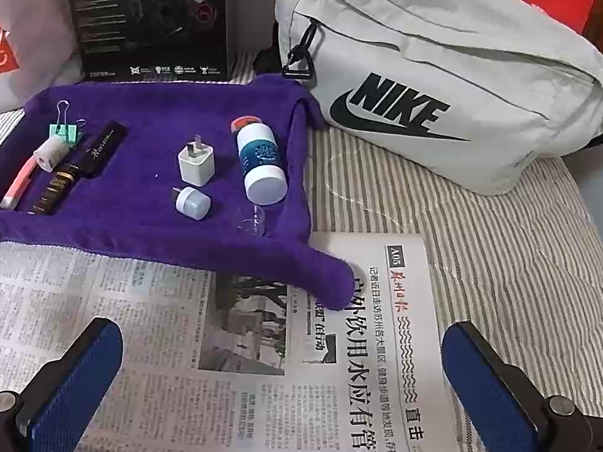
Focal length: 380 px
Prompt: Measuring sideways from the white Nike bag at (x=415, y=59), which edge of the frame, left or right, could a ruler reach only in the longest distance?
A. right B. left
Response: B.

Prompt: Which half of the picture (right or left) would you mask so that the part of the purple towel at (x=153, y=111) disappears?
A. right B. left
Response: B.

